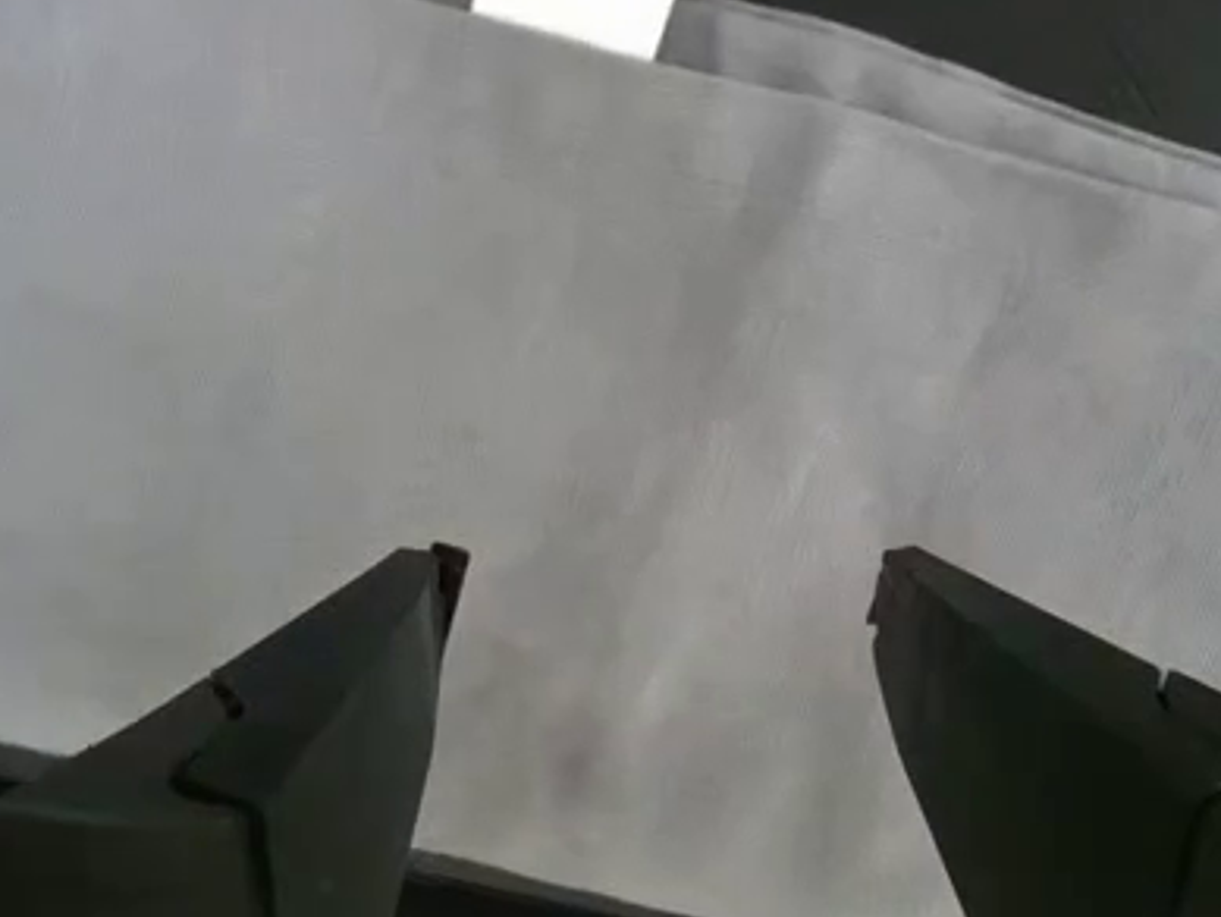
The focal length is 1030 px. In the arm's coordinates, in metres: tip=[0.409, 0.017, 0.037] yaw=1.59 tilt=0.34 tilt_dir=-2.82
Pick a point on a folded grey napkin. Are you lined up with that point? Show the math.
Folded grey napkin: at (623, 406)
Spot straight below the gripper: (688, 547)
Error right in the picture ~ -0.010 m
Error up in the picture ~ 0.020 m
Picture right, in the arm's axes = (cos(yaw), sin(yaw)) = (cos(1.59), sin(1.59)) = (-0.019, 1.000)
Picture up, in the arm's axes = (-sin(yaw), cos(yaw)) = (-1.000, -0.019)
Move = error right * picture right + error up * picture up = -0.010 * (-0.019, 1.000) + 0.020 * (-1.000, -0.019) = (-0.020, -0.010) m
Goal = tip + move = (0.409, 0.017) + (-0.020, -0.010) = (0.389, 0.007) m
Length of the move = sqrt((-0.020)**2 + (-0.010)**2) = 0.022 m
Lined up (within 0.02 m)? 0.022 >= 0.02, so no
